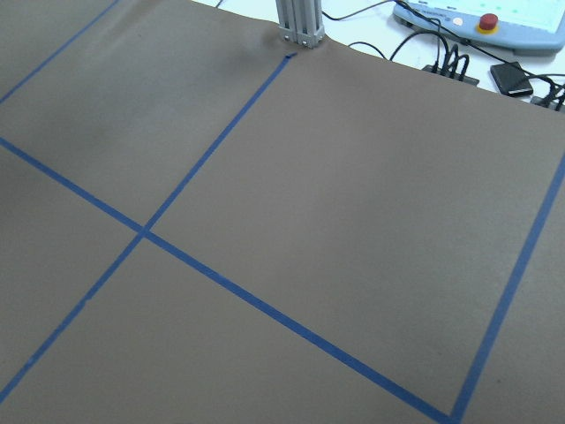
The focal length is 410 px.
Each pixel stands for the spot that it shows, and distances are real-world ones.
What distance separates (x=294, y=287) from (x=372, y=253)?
95 mm

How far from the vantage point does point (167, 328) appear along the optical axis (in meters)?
0.445

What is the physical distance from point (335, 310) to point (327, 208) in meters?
0.125

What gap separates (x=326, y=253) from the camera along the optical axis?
1.517 ft

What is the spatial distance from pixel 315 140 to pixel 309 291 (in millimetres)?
210

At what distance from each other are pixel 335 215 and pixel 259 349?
0.174m

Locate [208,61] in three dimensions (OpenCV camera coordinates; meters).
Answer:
(-0.120, -0.240, 0.657)

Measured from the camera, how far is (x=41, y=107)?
0.662 metres

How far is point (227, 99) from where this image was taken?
0.608 meters

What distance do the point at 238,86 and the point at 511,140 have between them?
1.251 ft

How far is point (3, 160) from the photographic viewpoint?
61.2cm

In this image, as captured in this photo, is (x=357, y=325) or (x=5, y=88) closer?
(x=357, y=325)

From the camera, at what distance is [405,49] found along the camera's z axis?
2.451ft

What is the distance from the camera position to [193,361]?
0.423 metres

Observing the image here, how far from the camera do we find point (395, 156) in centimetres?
51.4

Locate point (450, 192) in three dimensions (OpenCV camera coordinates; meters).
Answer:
(0.196, -0.022, 0.478)

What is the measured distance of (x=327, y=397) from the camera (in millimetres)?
388

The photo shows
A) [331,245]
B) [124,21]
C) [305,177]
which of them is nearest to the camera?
[331,245]

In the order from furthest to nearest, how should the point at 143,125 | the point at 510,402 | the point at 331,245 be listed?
the point at 143,125
the point at 331,245
the point at 510,402

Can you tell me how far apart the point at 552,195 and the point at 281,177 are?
313mm

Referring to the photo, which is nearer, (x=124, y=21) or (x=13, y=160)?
(x=13, y=160)

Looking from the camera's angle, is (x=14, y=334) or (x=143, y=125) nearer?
(x=14, y=334)

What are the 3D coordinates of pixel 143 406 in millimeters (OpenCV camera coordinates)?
(-140, 196, 408)
